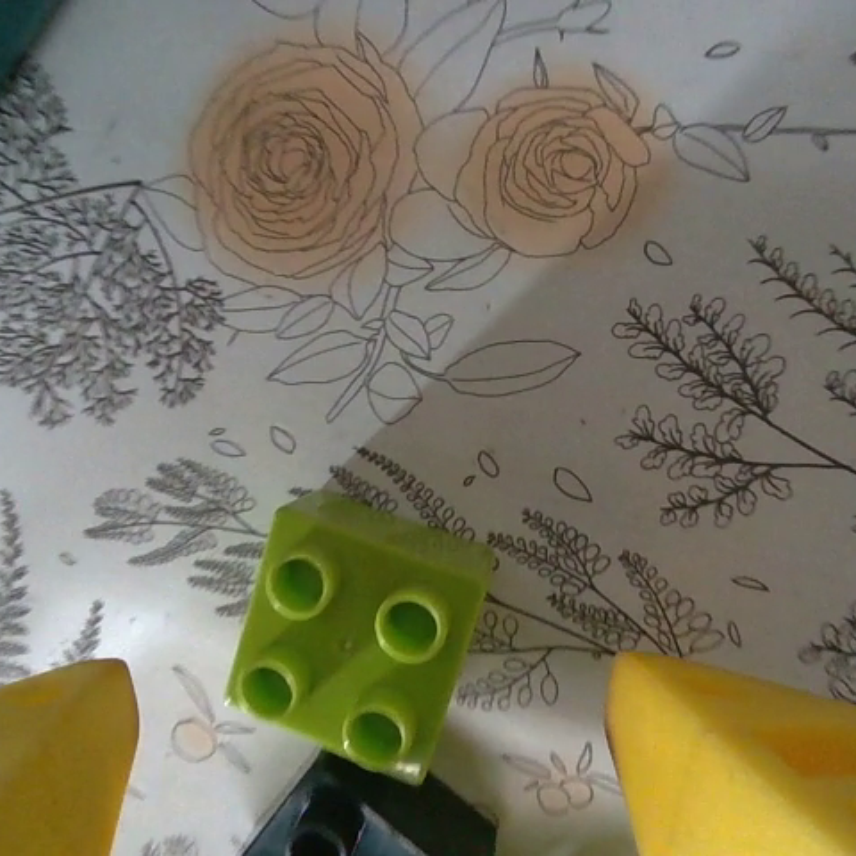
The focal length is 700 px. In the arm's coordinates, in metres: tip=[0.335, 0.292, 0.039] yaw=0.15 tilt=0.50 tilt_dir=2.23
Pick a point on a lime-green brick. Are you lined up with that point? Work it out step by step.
Lime-green brick: pixel (362, 658)
Going straight down, the gripper lands at: (374, 689)
Offset right in the image ≈ -0.003 m
Offset up in the image ≈ 0.003 m
Image right, in the arm's axes = (cos(yaw), sin(yaw)) = (cos(0.15), sin(0.15)) = (0.989, 0.149)
Image up, in the arm's axes = (-sin(yaw), cos(yaw)) = (-0.149, 0.989)
Move = offset right × image right + offset up × image up = -0.003 × (0.989, 0.149) + 0.003 × (-0.149, 0.989) = (-0.003, 0.003) m
Goal = tip + move = (0.335, 0.292) + (-0.003, 0.003) = (0.332, 0.295) m
Length of the move = √((-0.003)² + 0.003²) = 0.004 m
Lined up (within 0.02 m)? 0.004 < 0.02, so yes
